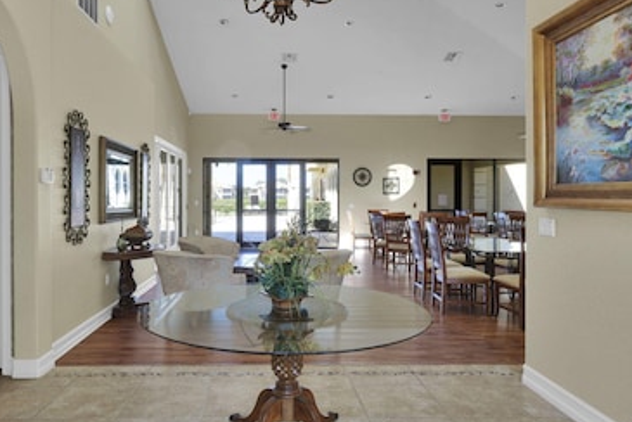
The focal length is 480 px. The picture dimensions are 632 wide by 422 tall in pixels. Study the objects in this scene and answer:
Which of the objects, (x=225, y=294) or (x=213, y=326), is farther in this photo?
(x=225, y=294)

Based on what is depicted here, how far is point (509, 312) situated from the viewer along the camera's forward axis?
556 cm

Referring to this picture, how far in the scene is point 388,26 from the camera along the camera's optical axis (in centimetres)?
761

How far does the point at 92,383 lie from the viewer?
3235 mm

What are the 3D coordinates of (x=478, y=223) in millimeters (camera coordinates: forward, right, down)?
(8595, 2742, 203)

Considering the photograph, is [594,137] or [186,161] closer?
[594,137]

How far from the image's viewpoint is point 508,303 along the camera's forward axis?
19.2 ft

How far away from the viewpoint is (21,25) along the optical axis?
10.0 feet

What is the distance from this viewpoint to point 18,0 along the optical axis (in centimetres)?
301

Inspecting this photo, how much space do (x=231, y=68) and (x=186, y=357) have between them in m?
6.28

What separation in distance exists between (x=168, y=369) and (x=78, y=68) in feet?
8.78

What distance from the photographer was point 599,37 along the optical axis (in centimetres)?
268

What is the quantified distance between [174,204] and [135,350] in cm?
521

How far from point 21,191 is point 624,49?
3755mm

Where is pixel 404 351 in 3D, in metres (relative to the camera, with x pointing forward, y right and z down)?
(4.13, 0.70, 1.16)

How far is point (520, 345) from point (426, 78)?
6.25 meters

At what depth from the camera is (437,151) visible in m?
11.4

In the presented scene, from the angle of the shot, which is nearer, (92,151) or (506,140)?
(92,151)

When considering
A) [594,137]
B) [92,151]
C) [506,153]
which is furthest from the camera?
[506,153]

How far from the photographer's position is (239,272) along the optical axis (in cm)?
500

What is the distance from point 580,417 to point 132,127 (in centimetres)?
521

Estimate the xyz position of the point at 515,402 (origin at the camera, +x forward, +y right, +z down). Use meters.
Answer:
(3.21, 1.23, 1.19)

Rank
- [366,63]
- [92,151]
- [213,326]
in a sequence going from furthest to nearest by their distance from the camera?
[366,63]
[92,151]
[213,326]
